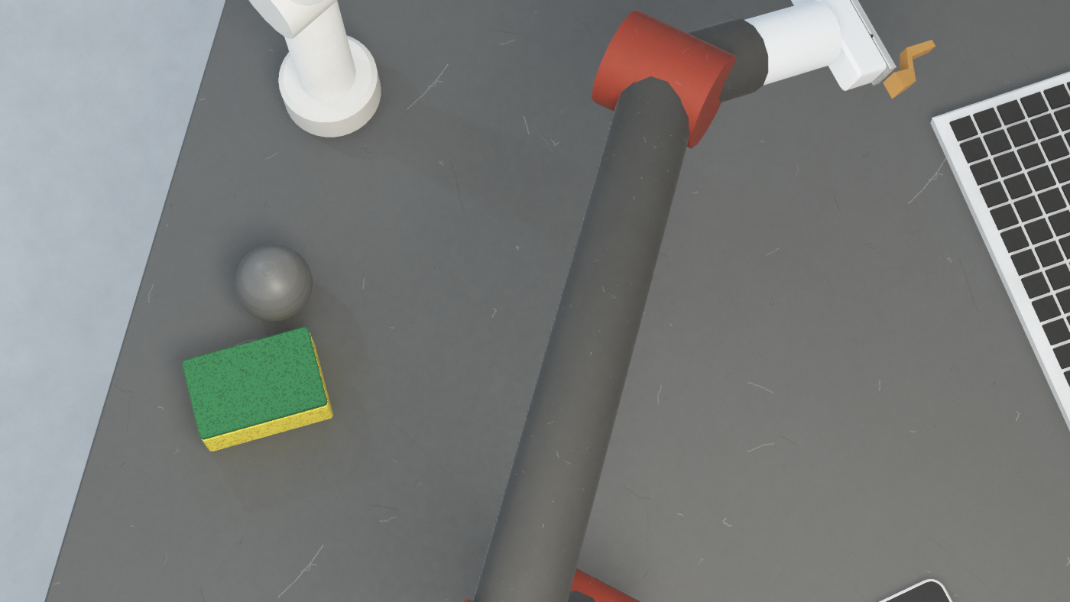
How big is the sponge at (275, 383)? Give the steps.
Real span ≈ 9.5 cm
Endpoints: (192, 407), (321, 371)
Span in the image = √((321 − 192)² + (407 − 371)²) = 134 px
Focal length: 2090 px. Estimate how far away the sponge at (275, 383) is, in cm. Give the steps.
Distance from the camera = focal length × real span / span in the image = 2090 × 9.5 / 134 = 148.2 cm
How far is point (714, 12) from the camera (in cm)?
162.0
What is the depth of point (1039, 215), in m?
1.535
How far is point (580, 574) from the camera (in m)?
1.364
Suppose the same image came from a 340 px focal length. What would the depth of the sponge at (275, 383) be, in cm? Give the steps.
Distance from the camera = focal length × real span / span in the image = 340 × 9.5 / 134 = 24.1 cm
